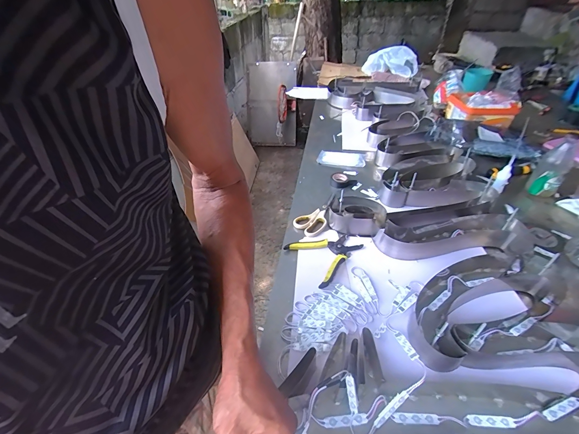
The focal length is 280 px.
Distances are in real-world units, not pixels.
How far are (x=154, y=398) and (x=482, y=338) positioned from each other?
19.54 inches

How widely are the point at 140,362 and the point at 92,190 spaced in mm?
151

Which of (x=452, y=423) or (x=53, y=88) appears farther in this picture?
(x=452, y=423)

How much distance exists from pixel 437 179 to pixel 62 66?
83.6cm

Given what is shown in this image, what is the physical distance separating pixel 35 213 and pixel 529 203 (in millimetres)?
1020

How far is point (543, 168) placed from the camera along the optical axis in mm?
781

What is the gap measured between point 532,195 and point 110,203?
1.002 m

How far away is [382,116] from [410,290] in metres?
0.941

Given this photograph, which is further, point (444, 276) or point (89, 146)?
point (444, 276)

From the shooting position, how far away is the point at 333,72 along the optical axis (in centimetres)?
187.7

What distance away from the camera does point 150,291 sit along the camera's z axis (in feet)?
0.787

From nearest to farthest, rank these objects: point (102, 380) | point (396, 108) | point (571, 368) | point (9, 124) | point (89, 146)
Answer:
point (9, 124) < point (89, 146) < point (102, 380) < point (571, 368) < point (396, 108)

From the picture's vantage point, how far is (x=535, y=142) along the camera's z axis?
1.109 meters

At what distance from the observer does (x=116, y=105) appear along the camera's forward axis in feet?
0.545

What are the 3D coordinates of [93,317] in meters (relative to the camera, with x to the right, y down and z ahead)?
(-0.147, 0.076, 0.214)

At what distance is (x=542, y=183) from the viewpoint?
30.58 inches

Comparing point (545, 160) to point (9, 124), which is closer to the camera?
point (9, 124)

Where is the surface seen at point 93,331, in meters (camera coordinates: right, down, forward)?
(-0.147, 0.087, 0.214)

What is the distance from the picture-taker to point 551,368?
43.9cm

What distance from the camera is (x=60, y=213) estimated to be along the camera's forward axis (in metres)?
0.157

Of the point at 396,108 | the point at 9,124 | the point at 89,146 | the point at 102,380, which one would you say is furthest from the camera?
the point at 396,108

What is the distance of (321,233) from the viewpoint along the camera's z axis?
2.246 feet

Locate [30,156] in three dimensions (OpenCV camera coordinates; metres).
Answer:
(-0.124, -0.029, 0.136)
